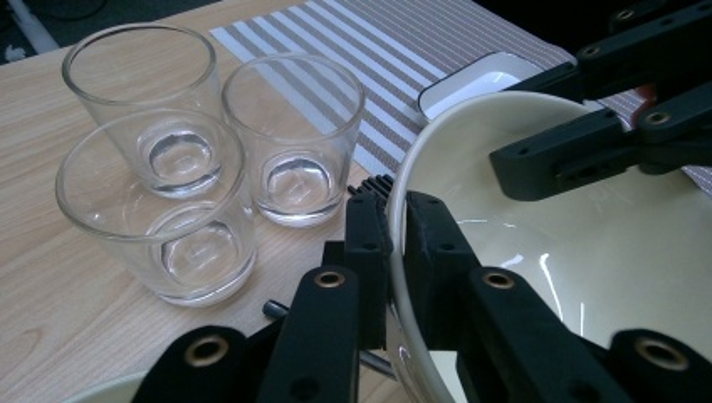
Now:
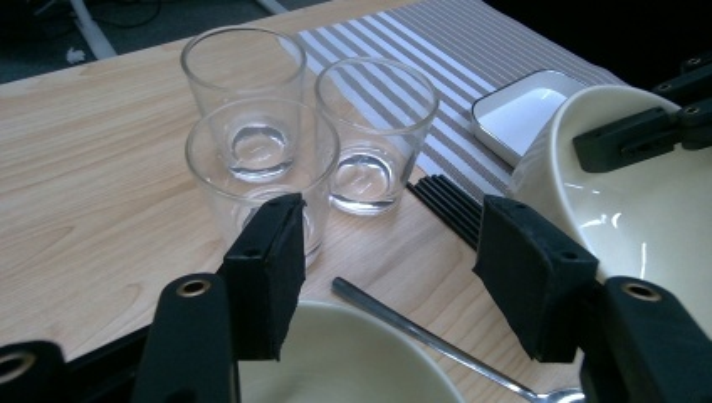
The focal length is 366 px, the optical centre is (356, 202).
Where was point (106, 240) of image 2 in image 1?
[1, 280]
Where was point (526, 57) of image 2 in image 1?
[479, 39]
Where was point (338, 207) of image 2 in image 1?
[273, 220]
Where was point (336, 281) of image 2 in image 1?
[268, 304]
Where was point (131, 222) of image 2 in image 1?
[34, 255]
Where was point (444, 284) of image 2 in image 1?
hidden
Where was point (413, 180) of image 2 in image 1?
[356, 183]
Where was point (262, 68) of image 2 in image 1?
[176, 70]
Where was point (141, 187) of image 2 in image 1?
[47, 213]
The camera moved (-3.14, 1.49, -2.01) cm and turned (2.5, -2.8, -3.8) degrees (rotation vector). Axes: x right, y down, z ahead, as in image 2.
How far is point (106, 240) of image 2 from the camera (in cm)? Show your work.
Same point in image 1: (1, 280)
Lens distortion: small
Without the rotation = (1, 280) rotated by (-2.5, 2.8, 3.8) degrees = (27, 271)
Shift in x = 27 - 106 = -79 px
Pixels from centre = 27 - 356 = -329 px
Depth = (focal length · move right - pixels from centre · move ahead) / shift = (366 · (-3.14) - (-329) · (-2.01)) / (-79) = (-1149.24 - 661.29) / (-79) = -1810.53 / (-79) = 22.9 cm
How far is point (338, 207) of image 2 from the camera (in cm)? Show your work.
Same point in image 1: (273, 220)
Lens distortion: small
Without the rotation = (273, 220) rotated by (-2.5, 2.8, 3.8) degrees = (290, 231)
Shift in x = 290 - 338 = -48 px
Pixels from centre = 290 - 356 = -66 px
Depth = (focal length · move right - pixels from centre · move ahead) / shift = (366 · (-3.14) - (-66) · (-2.01)) / (-48) = (-1149.24 - 132.66) / (-48) = -1281.9 / (-48) = 26.7 cm
